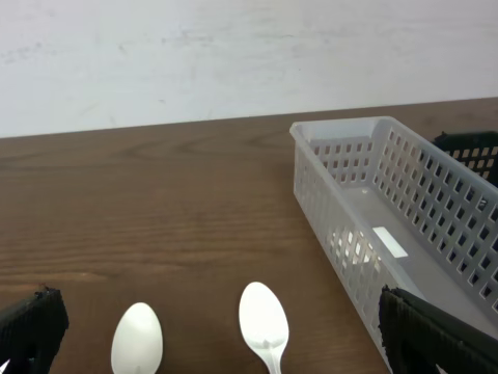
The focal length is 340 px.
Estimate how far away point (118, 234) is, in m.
0.37
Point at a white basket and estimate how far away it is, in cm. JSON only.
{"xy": [378, 180], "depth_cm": 41.2}
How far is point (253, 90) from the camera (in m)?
0.59
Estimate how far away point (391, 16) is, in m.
0.56
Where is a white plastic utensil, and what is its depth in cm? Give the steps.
Pixel: (263, 320)
Edges: (241, 328), (287, 328)
Apparent size = 287 - 241 = 46 px
Physical size ~ 3.6 cm
Depth = focal length * physical size / apparent size = 340 * 3.6 / 46 = 26.6 cm
